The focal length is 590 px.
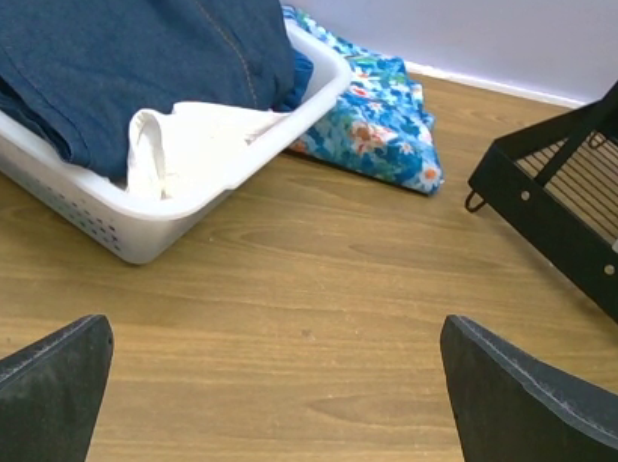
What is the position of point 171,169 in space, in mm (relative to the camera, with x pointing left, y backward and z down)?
(83, -357, -37)

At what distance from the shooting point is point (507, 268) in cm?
54.8

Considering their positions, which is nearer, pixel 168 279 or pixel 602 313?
pixel 168 279

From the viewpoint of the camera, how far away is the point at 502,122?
731mm

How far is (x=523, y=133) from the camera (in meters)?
0.590

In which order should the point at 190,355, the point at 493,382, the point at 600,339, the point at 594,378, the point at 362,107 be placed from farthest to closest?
the point at 362,107, the point at 600,339, the point at 594,378, the point at 190,355, the point at 493,382

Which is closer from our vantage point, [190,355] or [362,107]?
[190,355]

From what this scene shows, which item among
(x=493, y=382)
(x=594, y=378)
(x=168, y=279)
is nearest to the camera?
(x=493, y=382)

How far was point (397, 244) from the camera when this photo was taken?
0.526 meters

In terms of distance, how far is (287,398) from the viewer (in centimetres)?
39.2

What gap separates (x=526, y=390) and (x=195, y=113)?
321mm

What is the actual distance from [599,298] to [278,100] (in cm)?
32.3

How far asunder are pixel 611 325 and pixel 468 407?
1.570 feet

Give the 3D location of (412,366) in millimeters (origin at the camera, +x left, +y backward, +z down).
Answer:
(-77, -441, 102)

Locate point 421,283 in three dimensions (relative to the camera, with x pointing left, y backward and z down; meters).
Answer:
(-0.095, -0.503, 0.045)

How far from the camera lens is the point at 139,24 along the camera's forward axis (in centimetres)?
44.2

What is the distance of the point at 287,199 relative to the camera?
0.521 m

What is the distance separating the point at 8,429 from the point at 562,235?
1.653 ft

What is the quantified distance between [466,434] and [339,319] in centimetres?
32.2

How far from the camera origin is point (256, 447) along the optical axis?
36.3 cm

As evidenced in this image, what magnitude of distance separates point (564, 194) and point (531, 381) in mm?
615

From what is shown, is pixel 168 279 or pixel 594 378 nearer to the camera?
pixel 168 279

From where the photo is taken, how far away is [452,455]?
40.0cm
